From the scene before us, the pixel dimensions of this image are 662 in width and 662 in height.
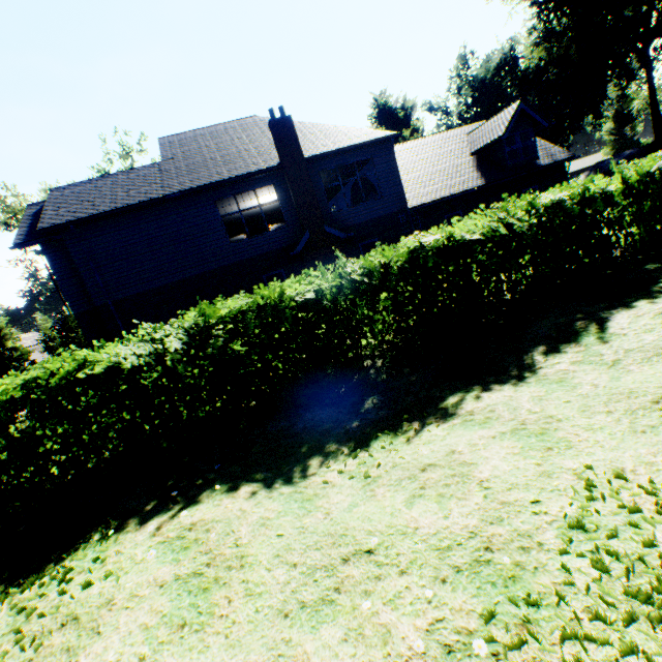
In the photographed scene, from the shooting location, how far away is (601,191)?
25.5ft

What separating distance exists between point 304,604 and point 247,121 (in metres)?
21.8

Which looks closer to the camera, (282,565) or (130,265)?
(282,565)

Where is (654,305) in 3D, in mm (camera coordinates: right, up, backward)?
(5577, 437, -5711)

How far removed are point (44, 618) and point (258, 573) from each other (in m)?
2.32

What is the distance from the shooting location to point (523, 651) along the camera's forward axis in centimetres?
211

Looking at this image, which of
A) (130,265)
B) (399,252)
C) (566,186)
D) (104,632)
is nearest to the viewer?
(104,632)

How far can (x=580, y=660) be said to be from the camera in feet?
6.44

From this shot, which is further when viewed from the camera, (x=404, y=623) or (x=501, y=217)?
(x=501, y=217)

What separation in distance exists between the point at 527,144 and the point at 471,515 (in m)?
21.6

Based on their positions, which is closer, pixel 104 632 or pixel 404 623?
pixel 404 623

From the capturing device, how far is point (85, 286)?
47.3ft

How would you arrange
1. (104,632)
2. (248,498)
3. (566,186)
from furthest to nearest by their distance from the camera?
(566,186) → (248,498) → (104,632)

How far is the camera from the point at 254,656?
256 centimetres

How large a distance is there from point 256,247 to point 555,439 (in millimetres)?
14060

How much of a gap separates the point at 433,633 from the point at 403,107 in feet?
210

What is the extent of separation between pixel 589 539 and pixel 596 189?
8.01 m

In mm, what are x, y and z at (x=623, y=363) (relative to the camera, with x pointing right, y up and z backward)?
(4273, -476, -4840)

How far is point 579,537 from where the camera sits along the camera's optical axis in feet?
8.58

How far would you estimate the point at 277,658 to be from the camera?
2.51m

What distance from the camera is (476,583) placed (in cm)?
258

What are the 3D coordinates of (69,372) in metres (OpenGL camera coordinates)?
(-4.88, -0.78, -6.18)

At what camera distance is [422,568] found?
2.84 m
